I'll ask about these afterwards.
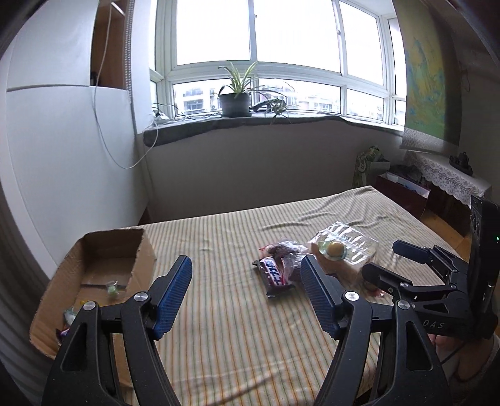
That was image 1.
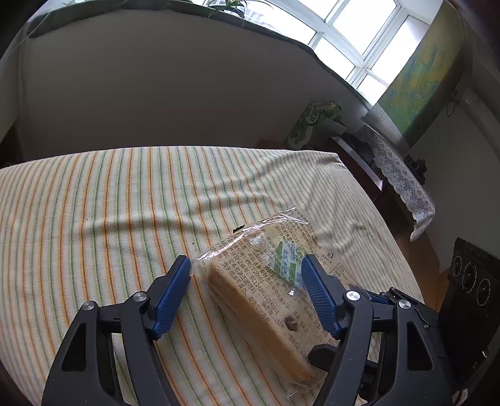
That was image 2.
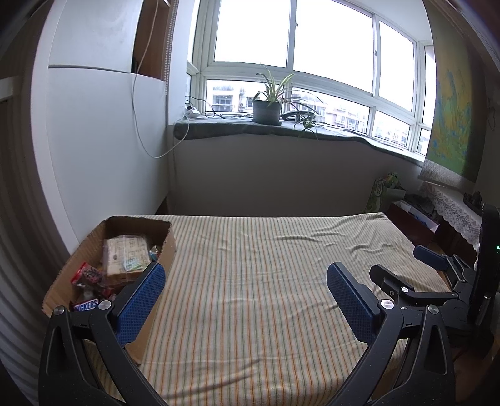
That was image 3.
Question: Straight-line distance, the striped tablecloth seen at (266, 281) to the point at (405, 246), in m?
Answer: approximately 0.409 m

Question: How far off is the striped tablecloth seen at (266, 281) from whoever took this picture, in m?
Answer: approximately 0.314 m

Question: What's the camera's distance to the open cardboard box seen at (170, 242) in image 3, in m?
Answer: approximately 0.318 m

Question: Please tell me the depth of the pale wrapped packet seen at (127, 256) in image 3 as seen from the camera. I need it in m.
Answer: approximately 0.256 m

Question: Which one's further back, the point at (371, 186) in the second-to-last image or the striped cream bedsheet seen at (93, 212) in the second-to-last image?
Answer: the point at (371, 186) in the second-to-last image

